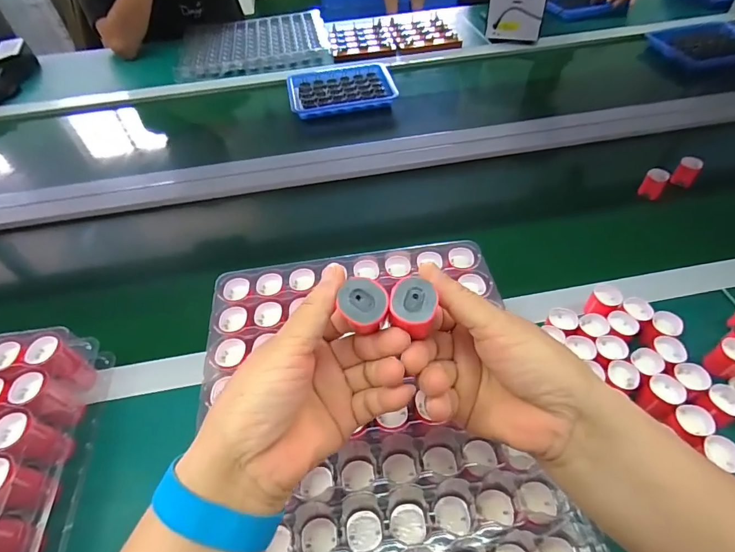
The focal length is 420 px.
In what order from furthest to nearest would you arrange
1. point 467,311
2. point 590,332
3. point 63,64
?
point 63,64
point 590,332
point 467,311

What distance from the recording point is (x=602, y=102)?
105.6cm

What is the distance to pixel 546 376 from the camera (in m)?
0.226

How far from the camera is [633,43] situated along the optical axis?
0.958 m

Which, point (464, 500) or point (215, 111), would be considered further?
point (215, 111)

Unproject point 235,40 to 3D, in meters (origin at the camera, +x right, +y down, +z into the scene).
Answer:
(-0.321, -0.573, 1.020)

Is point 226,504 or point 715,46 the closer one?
point 226,504

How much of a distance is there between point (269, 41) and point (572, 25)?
30.74 inches

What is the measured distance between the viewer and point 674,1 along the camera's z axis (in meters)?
1.117

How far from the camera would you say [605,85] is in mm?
1040

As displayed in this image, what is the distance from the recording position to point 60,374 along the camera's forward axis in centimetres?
41.6

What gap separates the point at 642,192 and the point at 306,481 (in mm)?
615

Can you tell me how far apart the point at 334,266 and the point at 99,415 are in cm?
35.5

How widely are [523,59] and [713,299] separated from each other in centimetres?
71.0

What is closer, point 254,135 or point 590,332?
point 590,332

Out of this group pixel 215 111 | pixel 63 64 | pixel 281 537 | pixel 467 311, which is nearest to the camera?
pixel 467 311

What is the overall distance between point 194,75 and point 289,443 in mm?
971

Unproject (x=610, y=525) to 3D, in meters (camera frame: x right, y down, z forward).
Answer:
(0.136, 0.139, 0.233)

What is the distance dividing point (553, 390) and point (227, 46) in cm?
107.0

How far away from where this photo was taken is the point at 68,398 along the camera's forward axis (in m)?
0.420

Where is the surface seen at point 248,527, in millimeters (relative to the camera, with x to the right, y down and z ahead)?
(-60, 128, 213)

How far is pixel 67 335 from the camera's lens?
429 mm

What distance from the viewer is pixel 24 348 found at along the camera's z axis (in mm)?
419
